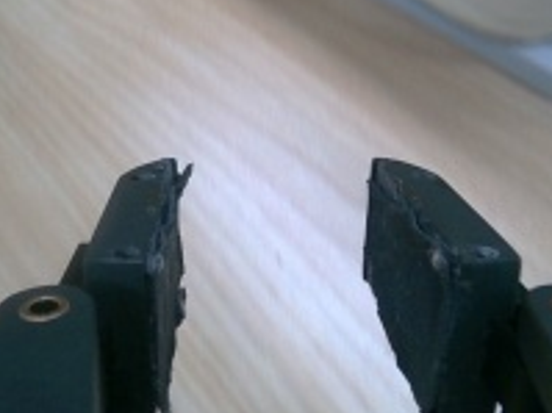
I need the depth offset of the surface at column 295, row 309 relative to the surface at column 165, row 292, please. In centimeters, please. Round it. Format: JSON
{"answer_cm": 11}
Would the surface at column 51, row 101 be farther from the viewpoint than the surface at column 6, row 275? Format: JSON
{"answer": true}
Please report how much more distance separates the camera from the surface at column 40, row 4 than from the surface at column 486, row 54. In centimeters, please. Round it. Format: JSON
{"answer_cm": 4}
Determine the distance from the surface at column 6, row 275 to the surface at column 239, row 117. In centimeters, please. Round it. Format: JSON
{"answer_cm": 10}
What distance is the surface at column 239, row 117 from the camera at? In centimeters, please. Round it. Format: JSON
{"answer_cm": 23}
